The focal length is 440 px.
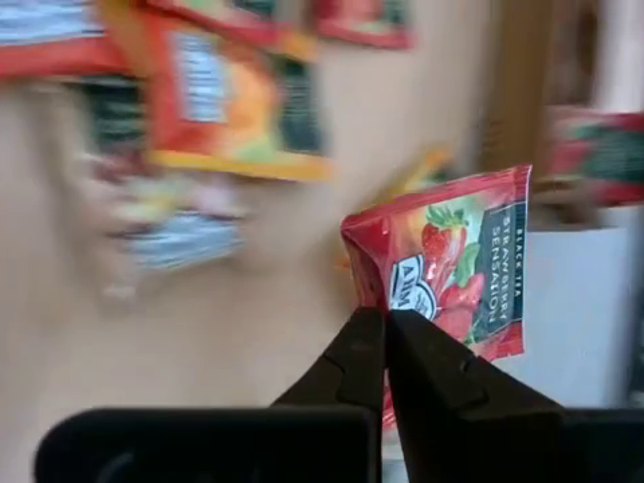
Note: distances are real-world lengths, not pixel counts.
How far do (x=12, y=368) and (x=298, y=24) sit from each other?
161 millimetres

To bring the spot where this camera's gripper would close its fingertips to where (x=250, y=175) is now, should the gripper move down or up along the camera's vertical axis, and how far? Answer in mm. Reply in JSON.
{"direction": "up", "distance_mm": 45}

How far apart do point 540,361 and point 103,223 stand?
37.1cm

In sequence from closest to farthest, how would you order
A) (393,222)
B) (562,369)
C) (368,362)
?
1. (368,362)
2. (393,222)
3. (562,369)

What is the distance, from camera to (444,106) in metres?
0.27

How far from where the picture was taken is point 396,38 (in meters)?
0.23

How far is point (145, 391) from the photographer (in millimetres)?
147

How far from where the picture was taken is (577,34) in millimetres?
254

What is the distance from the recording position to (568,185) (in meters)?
0.24

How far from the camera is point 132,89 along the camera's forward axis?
13.9 centimetres

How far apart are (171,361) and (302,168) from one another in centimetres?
9.1

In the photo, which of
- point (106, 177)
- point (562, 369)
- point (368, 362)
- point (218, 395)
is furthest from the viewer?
point (562, 369)

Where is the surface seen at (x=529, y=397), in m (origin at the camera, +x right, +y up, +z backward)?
(0.029, -0.022, -0.060)

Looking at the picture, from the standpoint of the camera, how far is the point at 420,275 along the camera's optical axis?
0.389 ft

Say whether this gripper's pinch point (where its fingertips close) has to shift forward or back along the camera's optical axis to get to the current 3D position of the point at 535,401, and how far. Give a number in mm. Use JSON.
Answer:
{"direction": "back", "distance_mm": 50}

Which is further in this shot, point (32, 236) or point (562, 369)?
point (562, 369)

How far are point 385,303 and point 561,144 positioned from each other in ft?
0.64

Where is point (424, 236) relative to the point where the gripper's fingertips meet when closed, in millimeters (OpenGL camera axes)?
(13, 21, -10)

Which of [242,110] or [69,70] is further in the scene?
[242,110]

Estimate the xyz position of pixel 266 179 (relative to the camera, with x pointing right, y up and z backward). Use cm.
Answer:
(-2.3, 2.6, -18.1)

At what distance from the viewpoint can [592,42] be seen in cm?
25.5

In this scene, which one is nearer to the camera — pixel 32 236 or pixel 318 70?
pixel 32 236

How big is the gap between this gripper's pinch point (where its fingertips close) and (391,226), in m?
0.02

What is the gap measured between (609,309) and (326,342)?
0.45m

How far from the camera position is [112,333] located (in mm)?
139

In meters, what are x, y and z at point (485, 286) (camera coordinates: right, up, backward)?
(0.050, -0.014, -0.131)
